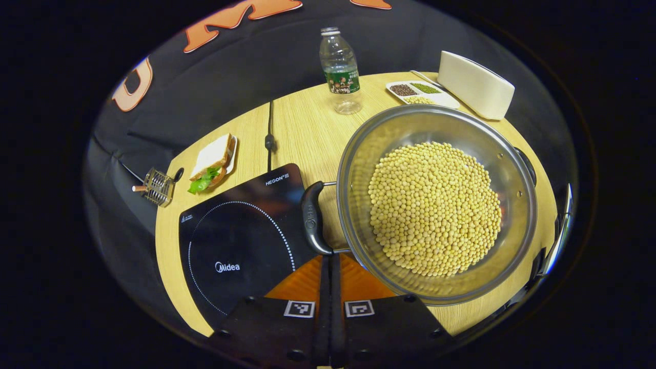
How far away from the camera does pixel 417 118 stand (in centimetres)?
19.0

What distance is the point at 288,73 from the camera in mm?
367

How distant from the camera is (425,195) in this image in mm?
188

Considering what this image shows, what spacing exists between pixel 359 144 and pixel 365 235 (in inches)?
4.59

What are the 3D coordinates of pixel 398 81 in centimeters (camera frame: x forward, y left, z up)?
(37.8, -22.6, 38.1)

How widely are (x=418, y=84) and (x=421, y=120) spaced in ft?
0.975

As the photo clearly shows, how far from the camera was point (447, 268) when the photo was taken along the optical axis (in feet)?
0.428

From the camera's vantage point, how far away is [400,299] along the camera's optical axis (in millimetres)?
61

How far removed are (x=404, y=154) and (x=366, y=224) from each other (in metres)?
0.130

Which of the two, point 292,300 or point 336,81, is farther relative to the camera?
point 336,81

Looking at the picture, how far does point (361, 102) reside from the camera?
304 mm

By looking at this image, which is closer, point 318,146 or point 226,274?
point 226,274

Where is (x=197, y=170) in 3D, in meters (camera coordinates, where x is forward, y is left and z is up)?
(0.266, 0.281, 0.039)

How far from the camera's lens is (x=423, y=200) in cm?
18.5

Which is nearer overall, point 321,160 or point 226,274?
point 226,274

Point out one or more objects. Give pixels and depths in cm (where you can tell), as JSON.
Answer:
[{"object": "water bottle", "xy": [340, 71]}, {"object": "white toaster", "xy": [474, 84]}, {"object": "black induction cooktop", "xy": [242, 241], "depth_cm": 17.0}, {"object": "sandwich", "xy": [212, 161], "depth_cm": 27.1}, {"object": "small wire rack", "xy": [156, 186]}, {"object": "steel pot", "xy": [358, 153], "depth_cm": 17.6}]

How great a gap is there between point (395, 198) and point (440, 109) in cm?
17.2

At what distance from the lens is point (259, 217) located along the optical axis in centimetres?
18.5
